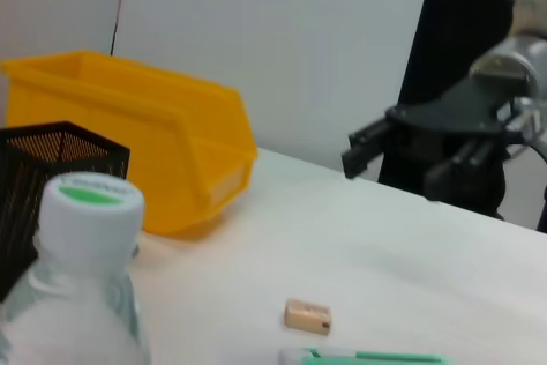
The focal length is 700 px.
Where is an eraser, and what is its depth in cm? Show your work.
Location: (308, 314)
Endpoints: (283, 311), (330, 322)
Apparent size = sqrt((330 - 283)^2 + (322 - 311)^2) = 48 px
Physical size: about 3.3 cm
Depth = focal length * physical size / apparent size = 700 * 3.3 / 48 = 48.1 cm
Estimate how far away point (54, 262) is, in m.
0.211
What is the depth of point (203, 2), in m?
0.949
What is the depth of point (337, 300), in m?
0.559
